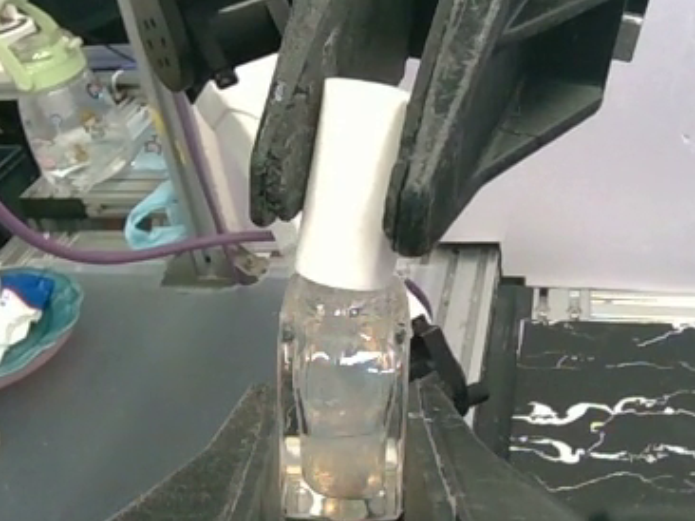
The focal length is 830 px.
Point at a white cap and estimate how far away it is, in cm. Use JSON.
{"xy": [340, 257], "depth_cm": 12.3}
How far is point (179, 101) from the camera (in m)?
0.773
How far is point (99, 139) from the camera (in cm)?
100.9
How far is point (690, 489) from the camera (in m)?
0.579
